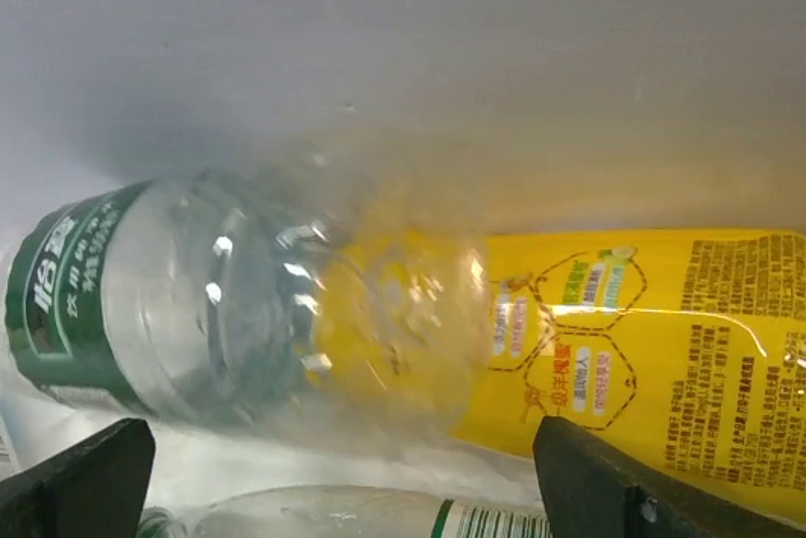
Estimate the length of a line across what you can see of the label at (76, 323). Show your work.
Actual size: about 5.2 cm
Edge pixels: (76, 404), (77, 202)
Size in pixels = sqrt((77 - 76)^2 + (404 - 202)^2) = 202 px
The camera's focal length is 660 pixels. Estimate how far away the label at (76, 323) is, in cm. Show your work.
Distance = focal length * actual size / size in pixels = 660 * 5.2 / 202 = 17.0 cm
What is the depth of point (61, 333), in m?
0.156
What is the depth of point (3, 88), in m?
0.153
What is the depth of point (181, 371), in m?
0.144
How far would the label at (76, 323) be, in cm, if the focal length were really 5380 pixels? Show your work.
Distance = focal length * actual size / size in pixels = 5380 * 5.2 / 202 = 138.5 cm
